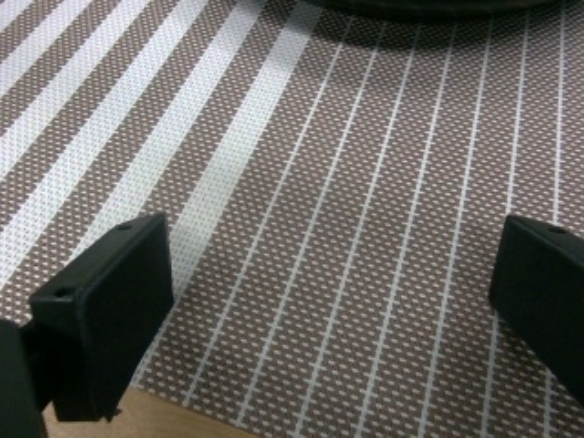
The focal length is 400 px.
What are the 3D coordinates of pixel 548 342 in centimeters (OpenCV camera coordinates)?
(4.7, 2.3, 7.3)

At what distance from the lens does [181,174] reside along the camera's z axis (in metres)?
0.119

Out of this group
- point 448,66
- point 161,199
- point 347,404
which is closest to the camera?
point 347,404

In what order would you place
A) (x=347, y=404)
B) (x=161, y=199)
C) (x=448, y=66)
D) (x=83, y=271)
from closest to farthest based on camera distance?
(x=83, y=271)
(x=347, y=404)
(x=161, y=199)
(x=448, y=66)

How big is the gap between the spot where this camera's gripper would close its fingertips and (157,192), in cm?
5.0

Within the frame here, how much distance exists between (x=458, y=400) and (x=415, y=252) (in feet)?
0.120

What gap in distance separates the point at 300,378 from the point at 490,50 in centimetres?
13.1

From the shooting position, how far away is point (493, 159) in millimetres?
120

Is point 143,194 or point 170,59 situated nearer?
point 143,194

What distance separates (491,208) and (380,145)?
37 millimetres

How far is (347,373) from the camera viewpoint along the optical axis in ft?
0.303

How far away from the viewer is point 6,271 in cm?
10.5

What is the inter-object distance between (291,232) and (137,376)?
5.2cm

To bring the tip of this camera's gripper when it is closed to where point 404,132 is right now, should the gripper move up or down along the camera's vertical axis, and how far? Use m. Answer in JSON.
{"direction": "up", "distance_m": 0.034}

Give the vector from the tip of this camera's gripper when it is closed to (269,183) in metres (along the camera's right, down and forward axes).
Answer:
(-0.015, -0.017, 0.005)

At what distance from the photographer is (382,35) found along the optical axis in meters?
0.147

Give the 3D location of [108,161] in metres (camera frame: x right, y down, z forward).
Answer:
(-0.056, -0.018, 0.122)

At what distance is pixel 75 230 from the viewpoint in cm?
11.1

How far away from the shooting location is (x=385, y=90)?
0.134 metres

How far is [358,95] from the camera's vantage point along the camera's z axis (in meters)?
0.133

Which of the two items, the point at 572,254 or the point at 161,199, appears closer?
the point at 572,254

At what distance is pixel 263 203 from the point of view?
114 mm

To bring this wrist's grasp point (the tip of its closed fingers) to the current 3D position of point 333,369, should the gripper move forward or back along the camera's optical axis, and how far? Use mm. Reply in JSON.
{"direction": "back", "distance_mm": 20}

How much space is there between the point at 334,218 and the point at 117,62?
0.098m

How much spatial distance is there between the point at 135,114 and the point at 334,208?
0.241 ft

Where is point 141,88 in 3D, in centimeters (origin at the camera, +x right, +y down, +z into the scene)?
(-5.2, -4.5, 13.6)

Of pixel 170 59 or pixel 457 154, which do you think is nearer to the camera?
pixel 457 154
